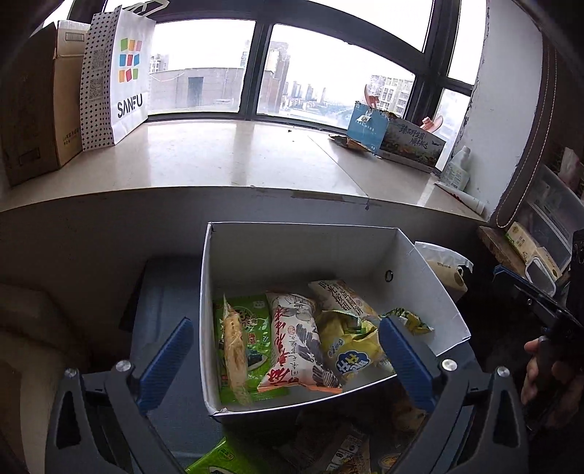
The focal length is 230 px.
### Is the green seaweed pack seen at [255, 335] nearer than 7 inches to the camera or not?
No.

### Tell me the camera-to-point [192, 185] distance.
The camera is 11.4 inches from point [192, 185].

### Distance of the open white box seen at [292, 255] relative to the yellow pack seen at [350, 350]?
Straight line: 5.9 inches.

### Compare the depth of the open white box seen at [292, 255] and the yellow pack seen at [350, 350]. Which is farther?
The open white box, by depth.

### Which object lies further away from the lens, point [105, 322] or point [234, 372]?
Point [105, 322] lies farther out.

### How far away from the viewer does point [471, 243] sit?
That's 22.1 inches.

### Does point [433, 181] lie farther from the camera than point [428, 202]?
Yes.

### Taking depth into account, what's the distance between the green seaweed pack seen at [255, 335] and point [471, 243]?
Close to 28.7 inches.

